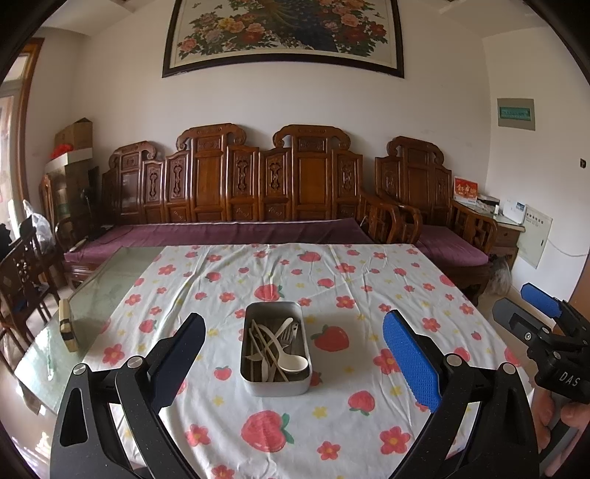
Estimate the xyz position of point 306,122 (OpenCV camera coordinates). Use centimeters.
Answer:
(8.1, -86.8, 136.4)

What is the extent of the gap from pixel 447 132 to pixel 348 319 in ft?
5.856

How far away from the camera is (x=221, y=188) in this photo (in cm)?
143.0

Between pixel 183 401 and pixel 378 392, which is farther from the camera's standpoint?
pixel 378 392

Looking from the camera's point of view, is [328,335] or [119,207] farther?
[119,207]

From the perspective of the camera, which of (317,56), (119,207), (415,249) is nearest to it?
(415,249)

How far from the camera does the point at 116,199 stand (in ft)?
4.589

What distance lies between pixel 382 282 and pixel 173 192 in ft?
4.774

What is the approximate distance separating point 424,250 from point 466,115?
4.716 feet

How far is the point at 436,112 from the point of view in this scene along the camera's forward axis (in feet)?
4.231

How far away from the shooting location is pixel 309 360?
0.359 metres

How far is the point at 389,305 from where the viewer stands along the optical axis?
56.7cm

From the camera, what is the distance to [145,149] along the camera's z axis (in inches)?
51.78

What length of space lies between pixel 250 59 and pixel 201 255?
1.374 metres

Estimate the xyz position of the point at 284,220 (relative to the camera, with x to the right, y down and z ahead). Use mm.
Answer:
(-64, -197, 1487)

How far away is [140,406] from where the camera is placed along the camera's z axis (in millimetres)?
44

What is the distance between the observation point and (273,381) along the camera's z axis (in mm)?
367

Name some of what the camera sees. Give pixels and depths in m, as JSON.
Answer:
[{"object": "tin", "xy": [275, 348], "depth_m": 0.434}]
